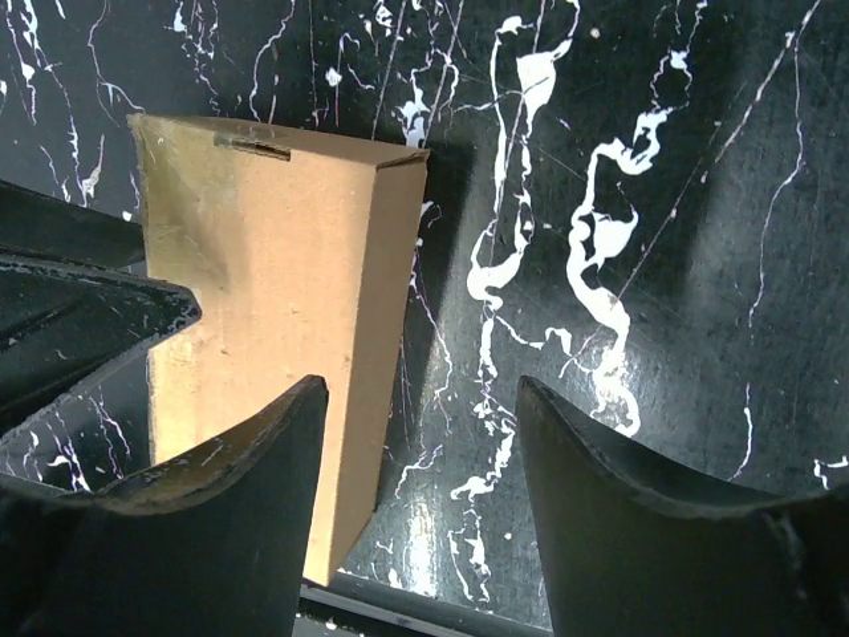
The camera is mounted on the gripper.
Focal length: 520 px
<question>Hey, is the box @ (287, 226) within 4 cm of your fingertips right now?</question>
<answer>nope</answer>
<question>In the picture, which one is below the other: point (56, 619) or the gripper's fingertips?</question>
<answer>point (56, 619)</answer>
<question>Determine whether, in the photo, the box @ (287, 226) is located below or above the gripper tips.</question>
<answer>above</answer>
